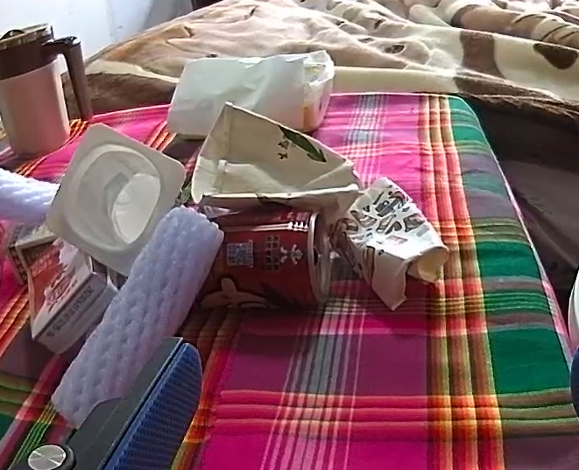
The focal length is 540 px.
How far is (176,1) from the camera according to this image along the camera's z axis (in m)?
2.355

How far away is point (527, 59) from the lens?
2.430 feet

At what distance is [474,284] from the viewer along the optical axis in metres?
0.281

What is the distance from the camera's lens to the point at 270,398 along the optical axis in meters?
0.237

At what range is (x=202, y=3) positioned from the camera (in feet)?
8.196

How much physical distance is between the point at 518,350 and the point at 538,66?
63.1 centimetres

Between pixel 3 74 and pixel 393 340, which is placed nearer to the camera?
pixel 393 340

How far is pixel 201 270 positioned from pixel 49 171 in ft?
1.091

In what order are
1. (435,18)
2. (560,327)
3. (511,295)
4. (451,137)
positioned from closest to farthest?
(560,327) → (511,295) → (451,137) → (435,18)

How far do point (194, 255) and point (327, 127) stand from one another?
0.282 meters

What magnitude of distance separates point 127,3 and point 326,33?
1361mm

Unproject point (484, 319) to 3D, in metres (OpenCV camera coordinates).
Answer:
(0.097, 0.044, 0.258)

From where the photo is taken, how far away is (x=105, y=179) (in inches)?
10.38

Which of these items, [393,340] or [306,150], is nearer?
[393,340]

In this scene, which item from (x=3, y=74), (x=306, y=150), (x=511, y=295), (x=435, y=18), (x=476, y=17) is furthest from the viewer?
(x=435, y=18)

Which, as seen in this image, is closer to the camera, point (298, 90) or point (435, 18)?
point (298, 90)

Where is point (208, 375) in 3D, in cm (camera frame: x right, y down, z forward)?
(-4.1, 6.8, 25.5)

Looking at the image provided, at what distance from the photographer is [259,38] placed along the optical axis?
3.380 feet

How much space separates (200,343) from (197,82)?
0.295 meters

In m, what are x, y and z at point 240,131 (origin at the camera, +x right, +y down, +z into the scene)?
(-0.029, -0.059, 0.311)

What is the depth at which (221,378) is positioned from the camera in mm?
252

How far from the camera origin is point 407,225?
287mm

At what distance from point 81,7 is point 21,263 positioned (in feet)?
5.735
